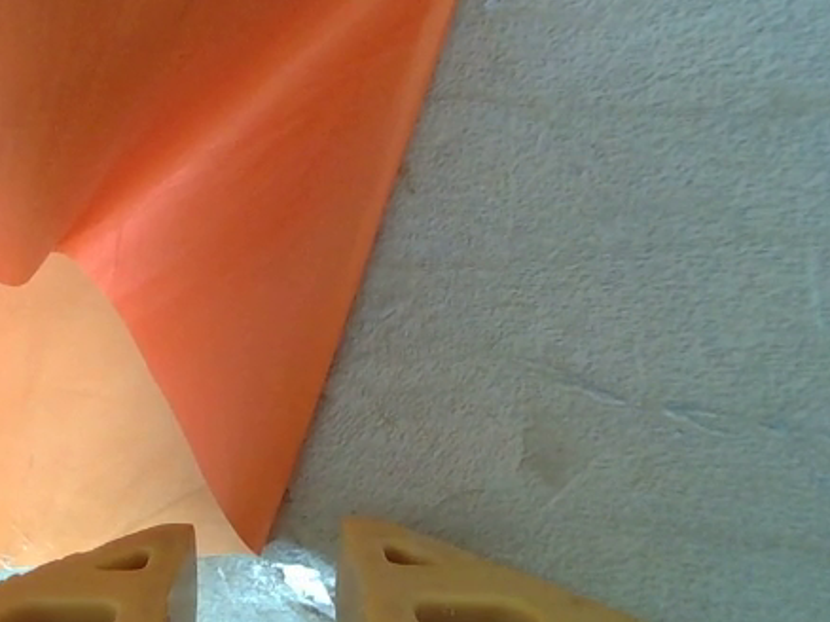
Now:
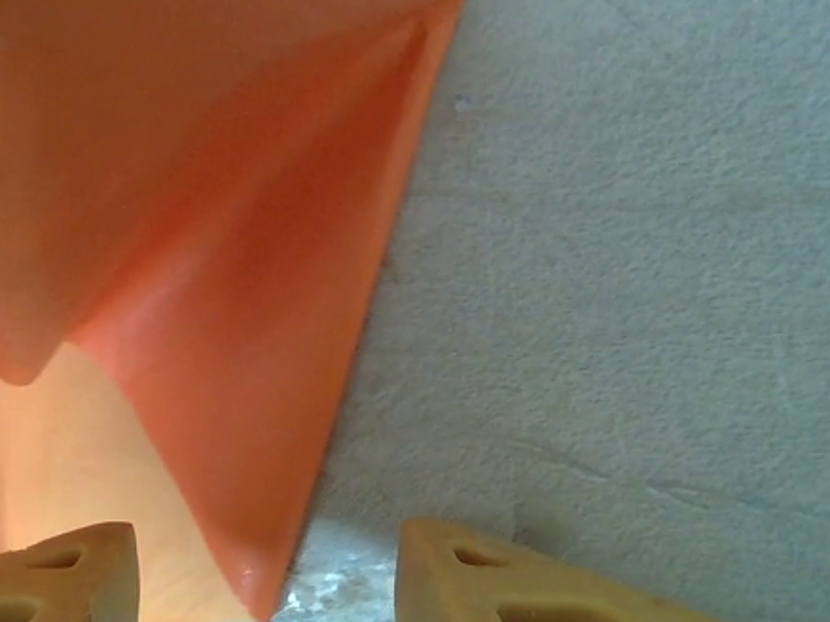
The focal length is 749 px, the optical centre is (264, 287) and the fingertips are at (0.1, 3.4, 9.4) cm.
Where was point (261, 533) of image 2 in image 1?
[256, 460]
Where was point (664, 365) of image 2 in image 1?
[690, 280]
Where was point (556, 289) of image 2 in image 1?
[580, 199]
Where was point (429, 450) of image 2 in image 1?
[436, 371]
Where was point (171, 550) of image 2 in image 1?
[160, 477]
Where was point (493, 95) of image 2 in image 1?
out of view
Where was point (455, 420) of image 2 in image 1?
[466, 339]
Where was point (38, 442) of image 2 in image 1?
[24, 363]
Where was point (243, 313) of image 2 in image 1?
[247, 223]
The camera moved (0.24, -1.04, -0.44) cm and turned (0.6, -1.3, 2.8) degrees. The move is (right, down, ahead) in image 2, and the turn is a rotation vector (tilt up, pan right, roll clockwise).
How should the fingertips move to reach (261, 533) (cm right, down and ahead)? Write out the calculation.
In image 1: (256, 460)
Lens distortion: small
Without the rotation = (256, 460) rotated by (-0.6, 1.3, -2.8) degrees = (282, 468)
Parallax in y = 468 - 533 = -65 px
Pixels from centre = 468 - 287 = 181 px
Depth = (focal length × move down - pixels from centre × move ahead) / parallax = (749 × (-1.04) - 181 × (-0.44)) / (-65) = (-778.96 - (-79.64)) / (-65) = -699.32 / (-65) = 10.8 cm
Right of the camera = (x - centre x) × depth / focal length = (261 - 264) × 10.8 / 749 = 0.0 cm
Down from the camera = (y - centre y) × depth / focal length = (533 - 287) × 10.8 / 749 = 3.5 cm
Offset = (right, down, depth) - fingertips = (0.0, 3.5, 10.8) - (0.1, 3.4, 9.4) = (-0.1, 0.1, 1.4) cm
Would closing now pinch that exact spot? maybe
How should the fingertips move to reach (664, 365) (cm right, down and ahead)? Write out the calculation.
In image 1: (690, 280)
Lens distortion: small
Without the rotation = (690, 280) rotated by (-0.6, 1.3, -2.8) degrees = (712, 266)
Parallax in y = 266 - 365 = -99 px
Pixels from centre = 266 - 287 = -21 px
Depth = (focal length × move down - pixels from centre × move ahead) / parallax = (749 × (-1.04) - (-21) × (-0.44)) / (-99) = (-778.96 - 9.24) / (-99) = -788.2 / (-99) = 8.0 cm
Right of the camera = (x - centre x) × depth / focal length = (664 - 264) × 8.0 / 749 = 4.3 cm
Down from the camera = (y - centre y) × depth / focal length = (365 - 287) × 8.0 / 749 = 0.8 cm
Offset = (right, down, depth) - fingertips = (4.3, 0.8, 8.0) - (0.1, 3.4, 9.4) = (4.2, -2.6, -1.4) cm
Would closing now pinch that exact spot? no
